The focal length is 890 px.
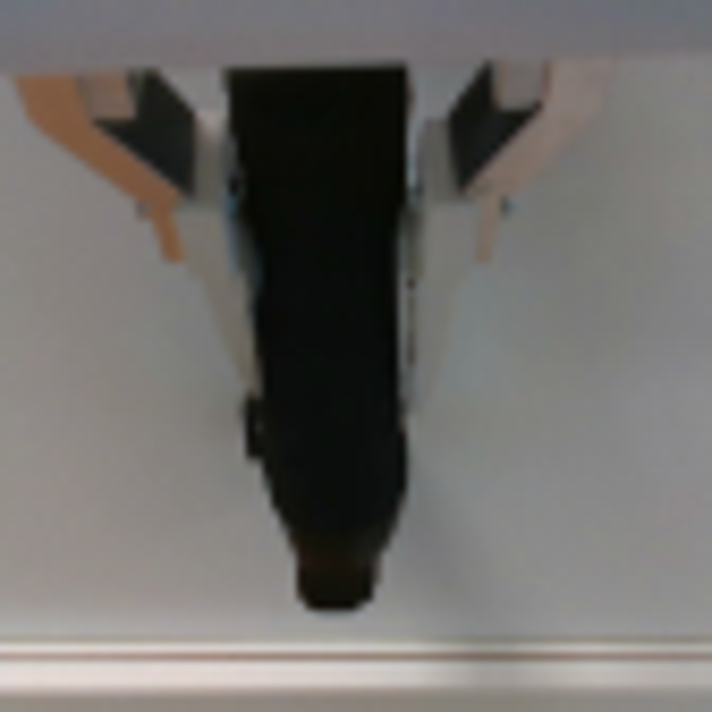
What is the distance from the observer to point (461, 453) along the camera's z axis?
42.3 cm

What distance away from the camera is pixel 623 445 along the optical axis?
418 mm

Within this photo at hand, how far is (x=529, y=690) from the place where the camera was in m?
0.472

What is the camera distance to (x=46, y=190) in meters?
0.368

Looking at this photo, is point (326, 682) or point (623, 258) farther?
point (326, 682)

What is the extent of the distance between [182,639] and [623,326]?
29.2cm

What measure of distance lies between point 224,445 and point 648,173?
230 mm

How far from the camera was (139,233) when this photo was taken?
0.379 m

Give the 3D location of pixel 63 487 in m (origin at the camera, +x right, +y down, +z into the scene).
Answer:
(-0.151, 0.066, 0.451)

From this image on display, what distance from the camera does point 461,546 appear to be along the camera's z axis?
0.453m

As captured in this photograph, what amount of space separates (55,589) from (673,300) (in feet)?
1.151

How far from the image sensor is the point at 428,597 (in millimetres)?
473

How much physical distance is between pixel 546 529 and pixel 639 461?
58mm

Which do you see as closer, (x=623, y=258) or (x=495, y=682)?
(x=623, y=258)

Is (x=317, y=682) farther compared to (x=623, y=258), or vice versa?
(x=317, y=682)

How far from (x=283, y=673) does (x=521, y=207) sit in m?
0.286

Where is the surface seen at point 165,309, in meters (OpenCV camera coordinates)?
(-0.089, -0.022, 0.400)

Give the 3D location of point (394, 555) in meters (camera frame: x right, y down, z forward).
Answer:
(0.015, 0.102, 0.459)

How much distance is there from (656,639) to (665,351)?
0.569 ft

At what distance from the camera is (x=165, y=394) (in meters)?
0.425

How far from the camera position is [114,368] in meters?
0.418
